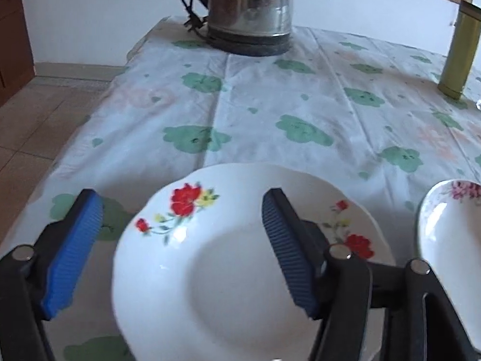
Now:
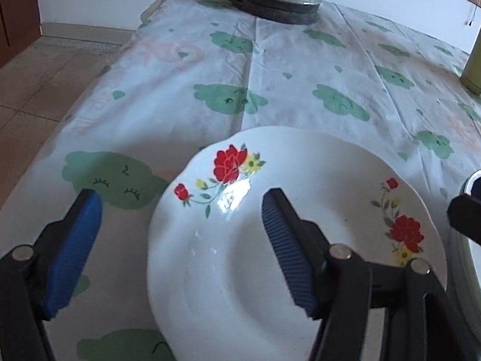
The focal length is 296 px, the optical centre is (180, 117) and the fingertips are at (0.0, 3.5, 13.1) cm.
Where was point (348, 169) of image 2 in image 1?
[298, 195]
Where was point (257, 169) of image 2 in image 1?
[211, 202]
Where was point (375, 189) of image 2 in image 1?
[325, 212]
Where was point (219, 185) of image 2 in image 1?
[176, 218]
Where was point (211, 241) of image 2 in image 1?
[169, 265]
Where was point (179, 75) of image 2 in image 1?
[151, 119]
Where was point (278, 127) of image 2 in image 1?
[230, 164]
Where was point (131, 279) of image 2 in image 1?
[103, 297]
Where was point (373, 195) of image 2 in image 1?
[323, 218]
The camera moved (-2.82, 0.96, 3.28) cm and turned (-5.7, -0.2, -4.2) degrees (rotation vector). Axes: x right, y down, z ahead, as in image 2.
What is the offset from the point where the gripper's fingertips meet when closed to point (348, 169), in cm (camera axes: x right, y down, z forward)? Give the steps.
In image 1: (298, 195)
Lens distortion: too large to triangulate
Depth by eye ≈ 17.4 cm
Right of the camera ≈ 11.4 cm
Down from the camera ≈ 3.5 cm
From the fingertips = (right, down, depth) − fingertips = (11.4, 3.5, 17.4) − (0.0, 3.5, 13.1) = (11.4, 0.0, 4.3) cm
Between the fingers? no
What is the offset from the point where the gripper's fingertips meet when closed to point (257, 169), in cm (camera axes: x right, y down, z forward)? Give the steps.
In image 1: (211, 202)
Lens distortion: small
Corrected for the turn = (211, 202) rotated by (5.7, 0.2, 4.2) degrees = (206, 173)
Disparity in x = 206 − 257 = -51 px
Pixels from centre = 206 − 180 = 26 px
Depth = (focal length × move right − pixels from centre × move ahead) ÷ disparity = (296 × (-2.82) − 26 × 3.28) ÷ (-51) = (-834.72 − 85.28) ÷ (-51) = -920 ÷ (-51) = 18.0 cm
Right of the camera ≈ 4.9 cm
Down from the camera ≈ 3.2 cm
From the fingertips = (right, down, depth) − fingertips = (4.9, 3.2, 18.0) − (0.0, 3.5, 13.1) = (4.9, -0.3, 4.9) cm
Between the fingers? no
